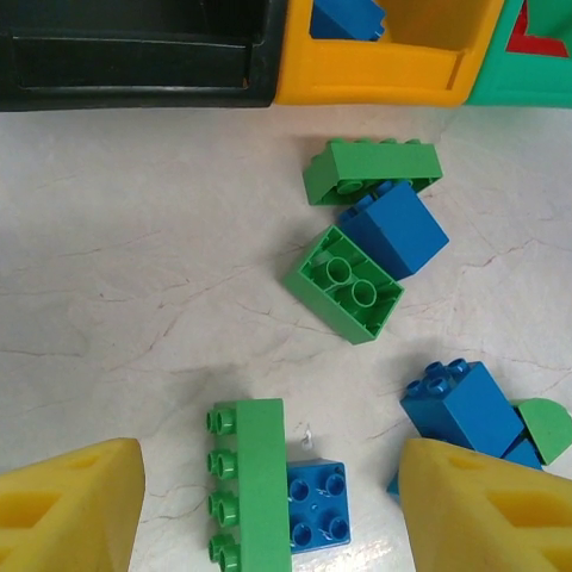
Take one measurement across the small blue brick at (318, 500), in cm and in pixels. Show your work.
Physical size ≈ 3.3 cm
Endpoints: (316, 460), (321, 548)
Apparent size = √((321 - 316)² + (548 - 460)²) = 88 px
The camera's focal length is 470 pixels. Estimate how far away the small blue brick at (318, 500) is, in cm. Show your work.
Distance from the camera = focal length × physical size / apparent size = 470 × 3.3 / 88 = 17.6 cm
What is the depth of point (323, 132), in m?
0.259
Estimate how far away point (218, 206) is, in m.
0.225
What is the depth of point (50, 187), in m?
0.198
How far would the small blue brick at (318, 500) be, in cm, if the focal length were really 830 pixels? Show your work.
Distance from the camera = focal length × physical size / apparent size = 830 × 3.3 / 88 = 31.1 cm
